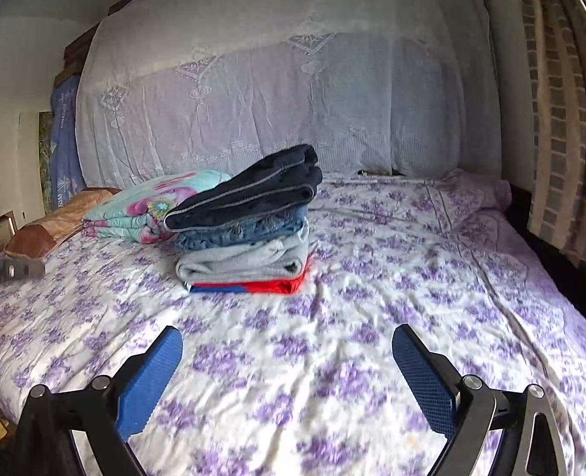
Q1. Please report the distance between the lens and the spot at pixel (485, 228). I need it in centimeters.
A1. 61.8 cm.

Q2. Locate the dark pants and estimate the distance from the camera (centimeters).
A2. (249, 192), 39.7 cm

